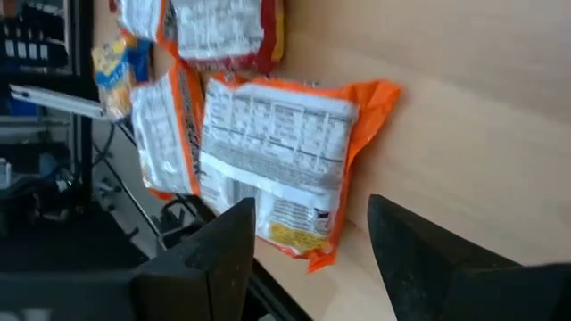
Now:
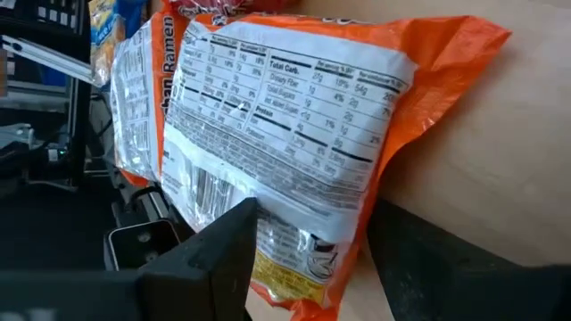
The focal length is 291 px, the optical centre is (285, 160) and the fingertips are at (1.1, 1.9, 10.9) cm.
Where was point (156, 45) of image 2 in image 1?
[175, 92]
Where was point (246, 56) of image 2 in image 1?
[258, 106]
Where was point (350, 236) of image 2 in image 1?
[337, 206]
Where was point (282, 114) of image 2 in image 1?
[287, 140]
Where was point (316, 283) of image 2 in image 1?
[321, 238]
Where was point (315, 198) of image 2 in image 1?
[314, 187]
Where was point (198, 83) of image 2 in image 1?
[226, 124]
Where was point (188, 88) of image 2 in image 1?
[219, 128]
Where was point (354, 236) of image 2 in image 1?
[339, 205]
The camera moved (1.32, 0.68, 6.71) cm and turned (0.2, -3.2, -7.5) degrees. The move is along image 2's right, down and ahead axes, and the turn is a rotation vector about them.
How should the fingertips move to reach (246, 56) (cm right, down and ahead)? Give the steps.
Same point in image 1: (258, 106)
Lens distortion: small
Without the rotation = (258, 106) rotated by (-0.2, 3.2, 7.5) degrees = (281, 105)
Disparity in y = 105 − 56 = 49 px
Pixels from centre = 105 − 160 = -55 px
Depth = (focal length × move down − pixels from centre × move ahead) / disparity = (291 × 0.68 − (-55) × 6.71) / 49 = (197.88 − (-369.05)) / 49 = 566.93 / 49 = 11.6 cm
Right of the camera = (x − centre x) × depth / focal length = (246 − 285) × 11.6 / 291 = -1.6 cm
Down from the camera = (y − centre y) × depth / focal length = (56 − 160) × 11.6 / 291 = -4.1 cm
Offset = (right, down, depth) − fingertips = (-1.6, -4.1, 11.6) − (1.1, 1.9, 10.9) = (-2.7, -6.0, 0.7) cm
Is that point where the fingertips would close? no
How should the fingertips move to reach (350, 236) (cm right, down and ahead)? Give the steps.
Same point in image 1: (337, 206)
Lens distortion: small
Without the rotation = (337, 206) rotated by (-0.2, 3.2, 7.5) degrees = (347, 215)
Disparity in y = 215 − 236 = -21 px
Pixels from centre = 215 − 160 = 55 px
Depth = (focal length × move down − pixels from centre × move ahead) / disparity = (291 × 0.68 − 55 × 6.71) / (-21) = (197.88 − 369.05) / (-21) = -171.17 / (-21) = 8.2 cm
Right of the camera = (x − centre x) × depth / focal length = (350 − 285) × 8.2 / 291 = 1.8 cm
Down from the camera = (y − centre y) × depth / focal length = (236 − 160) × 8.2 / 291 = 2.1 cm
Offset = (right, down, depth) − fingertips = (1.8, 2.1, 8.2) − (1.1, 1.9, 10.9) = (0.7, 0.2, -2.7) cm
Is that point where the fingertips would close? maybe
